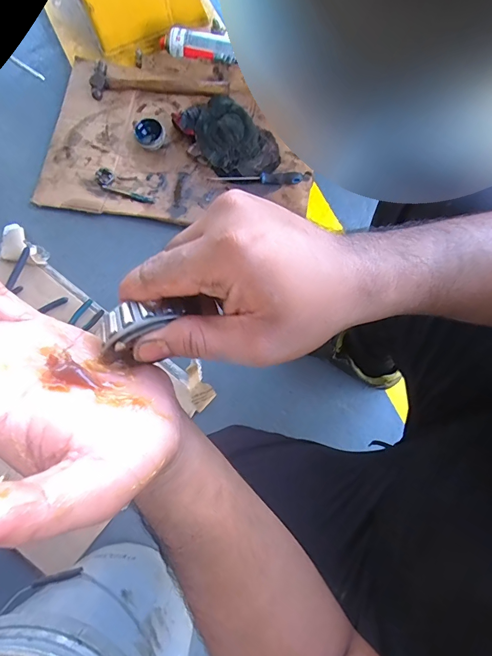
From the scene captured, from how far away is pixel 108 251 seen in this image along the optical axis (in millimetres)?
878

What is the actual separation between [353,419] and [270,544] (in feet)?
1.919

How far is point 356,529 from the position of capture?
0.442 m

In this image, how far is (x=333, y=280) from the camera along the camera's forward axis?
0.187 metres

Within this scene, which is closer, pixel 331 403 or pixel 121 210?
pixel 331 403

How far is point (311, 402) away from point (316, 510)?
1.085ft

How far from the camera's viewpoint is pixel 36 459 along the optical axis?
153mm

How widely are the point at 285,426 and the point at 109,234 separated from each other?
0.590 metres

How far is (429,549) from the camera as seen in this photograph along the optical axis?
39.3 centimetres

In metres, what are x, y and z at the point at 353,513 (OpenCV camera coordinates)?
(0.129, 0.221, 0.453)

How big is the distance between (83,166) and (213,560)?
3.210 feet

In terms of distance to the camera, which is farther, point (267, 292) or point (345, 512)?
point (345, 512)

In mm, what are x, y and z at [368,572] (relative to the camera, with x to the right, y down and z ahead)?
(137, 273, 423)

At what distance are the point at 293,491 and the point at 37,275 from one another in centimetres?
73.6

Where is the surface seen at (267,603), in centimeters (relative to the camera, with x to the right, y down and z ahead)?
(1.3, 16.6, 22.9)

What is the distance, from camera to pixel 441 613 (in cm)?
38.0

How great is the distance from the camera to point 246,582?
8.77 inches

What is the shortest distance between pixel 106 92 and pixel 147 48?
161 millimetres

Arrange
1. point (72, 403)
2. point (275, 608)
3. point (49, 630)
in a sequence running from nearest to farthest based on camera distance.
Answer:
point (72, 403), point (275, 608), point (49, 630)

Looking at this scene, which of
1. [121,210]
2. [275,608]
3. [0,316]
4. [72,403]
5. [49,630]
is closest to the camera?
[72,403]

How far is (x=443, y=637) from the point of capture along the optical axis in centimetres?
37.2

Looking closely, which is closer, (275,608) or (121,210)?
(275,608)

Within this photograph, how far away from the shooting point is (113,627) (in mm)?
471
